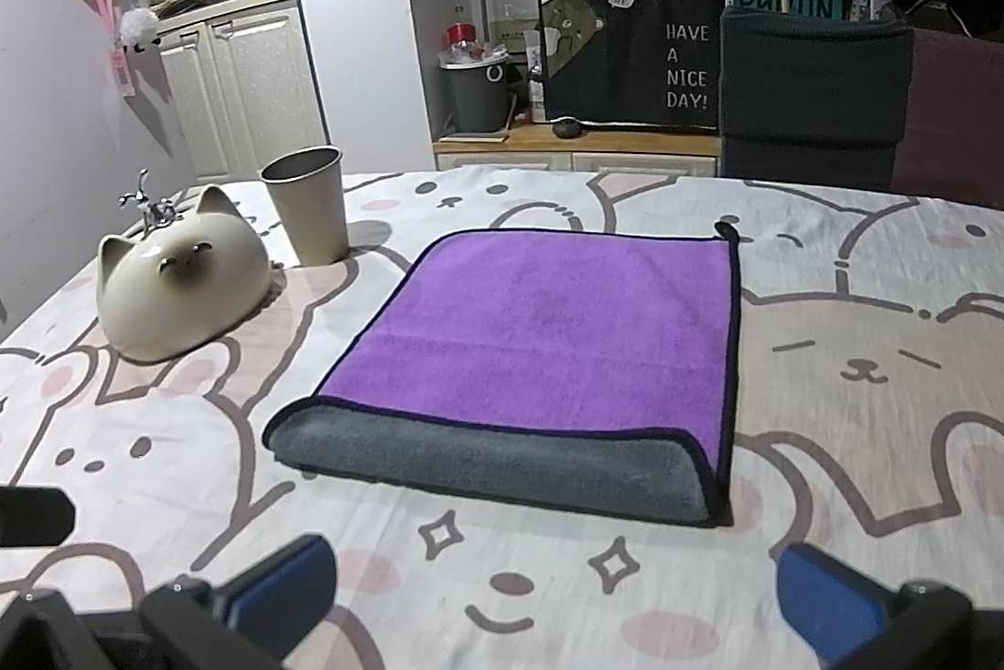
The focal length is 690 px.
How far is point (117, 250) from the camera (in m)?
0.503
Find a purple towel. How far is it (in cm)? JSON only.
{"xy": [540, 367], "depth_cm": 49.1}
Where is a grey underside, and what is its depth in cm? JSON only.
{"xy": [616, 476], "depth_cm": 38.9}
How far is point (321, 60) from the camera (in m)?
2.161
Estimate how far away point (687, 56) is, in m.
1.995
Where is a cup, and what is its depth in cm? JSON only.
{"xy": [305, 184], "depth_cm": 58.2}
